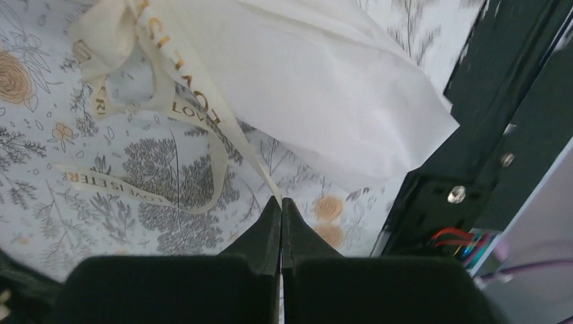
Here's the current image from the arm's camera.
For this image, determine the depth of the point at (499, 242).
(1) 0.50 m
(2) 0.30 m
2
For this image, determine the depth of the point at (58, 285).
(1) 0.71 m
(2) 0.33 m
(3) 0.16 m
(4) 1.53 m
2
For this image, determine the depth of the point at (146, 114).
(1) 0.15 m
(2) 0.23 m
2
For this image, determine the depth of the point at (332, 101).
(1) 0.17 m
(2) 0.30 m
1
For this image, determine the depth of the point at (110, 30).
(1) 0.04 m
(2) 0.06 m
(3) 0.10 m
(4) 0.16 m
4
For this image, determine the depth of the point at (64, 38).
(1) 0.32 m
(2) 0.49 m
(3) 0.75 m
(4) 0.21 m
4
